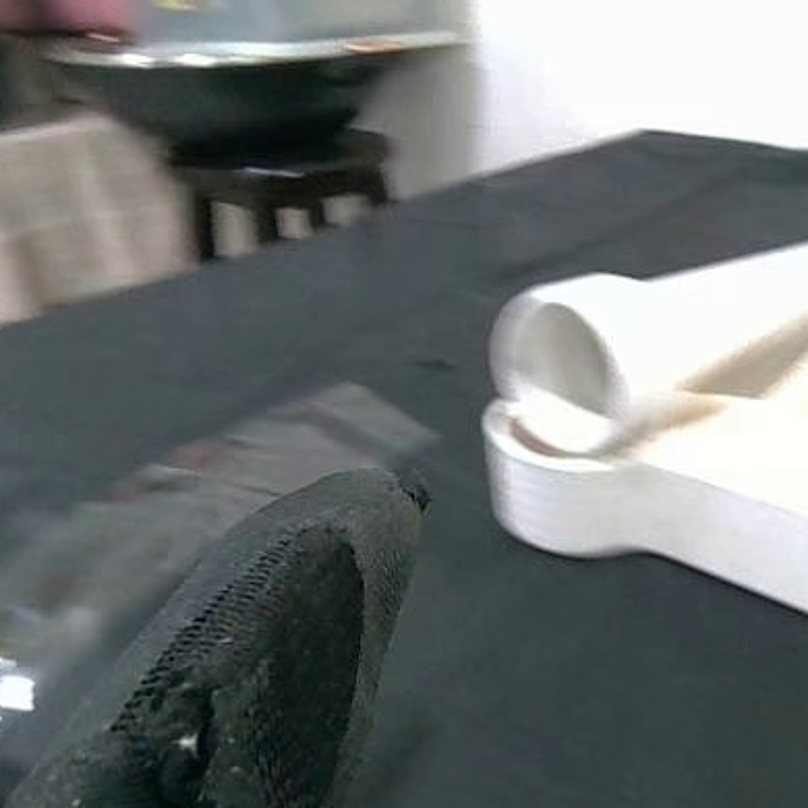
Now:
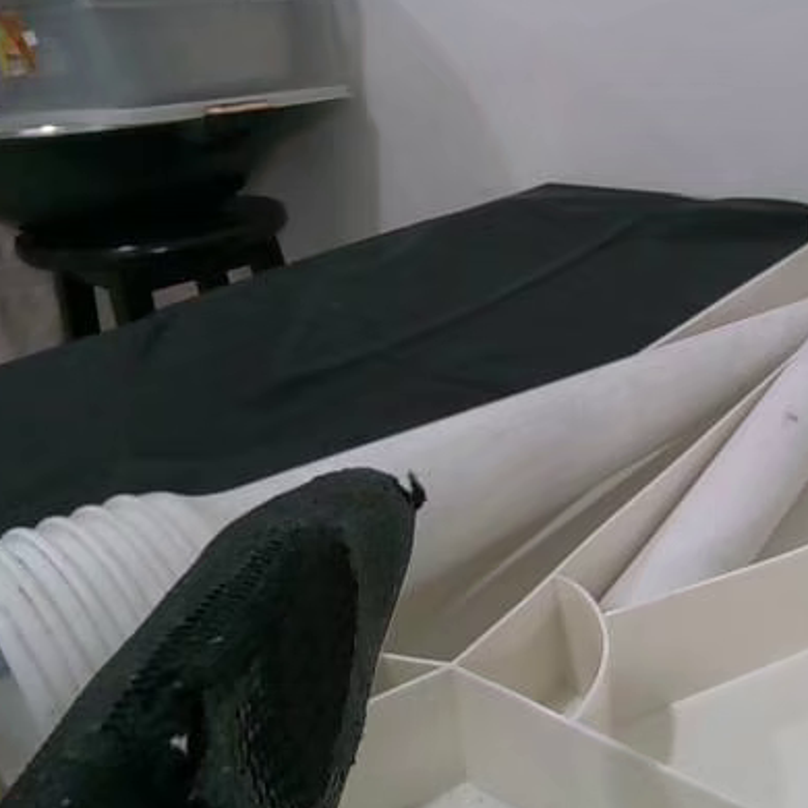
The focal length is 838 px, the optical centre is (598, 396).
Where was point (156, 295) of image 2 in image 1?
[277, 216]
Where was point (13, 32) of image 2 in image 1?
out of view
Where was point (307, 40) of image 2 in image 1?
out of view
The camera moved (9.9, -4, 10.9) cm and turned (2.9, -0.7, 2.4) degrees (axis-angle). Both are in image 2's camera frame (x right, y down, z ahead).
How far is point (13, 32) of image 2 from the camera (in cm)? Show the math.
Same point in image 1: out of view, so can't triangulate
Depth ≈ 77.0 cm
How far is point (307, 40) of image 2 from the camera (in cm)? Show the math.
Same point in image 1: out of view, so can't triangulate
Depth ≈ 86.7 cm
